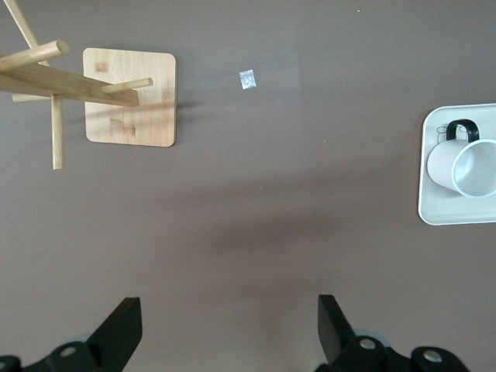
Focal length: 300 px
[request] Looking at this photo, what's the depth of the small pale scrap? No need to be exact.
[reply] Approximately 52 cm.
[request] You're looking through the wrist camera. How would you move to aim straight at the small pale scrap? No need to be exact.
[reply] Needs 0 cm right and 23 cm up to point at the small pale scrap.
